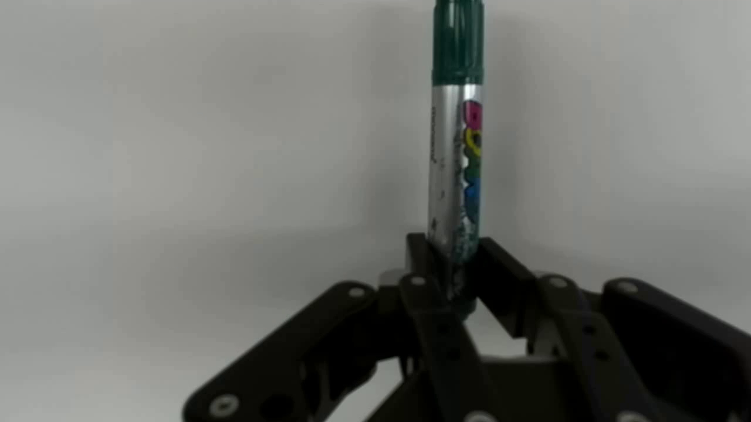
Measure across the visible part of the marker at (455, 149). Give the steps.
True size ≈ 1.7 cm
Edge pixels: (430, 149), (480, 150)
Size in pixels = √((480 − 430)² + (150 − 149)²) = 50 px
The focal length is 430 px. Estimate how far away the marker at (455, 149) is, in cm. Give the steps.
Depth = focal length × true size ÷ size in pixels = 430 × 1.7 ÷ 50 = 14.6 cm
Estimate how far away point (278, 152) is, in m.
0.190
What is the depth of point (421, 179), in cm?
18.7
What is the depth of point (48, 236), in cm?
21.2
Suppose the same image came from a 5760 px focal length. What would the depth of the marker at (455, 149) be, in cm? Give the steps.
Depth = focal length × true size ÷ size in pixels = 5760 × 1.7 ÷ 50 = 195.8 cm
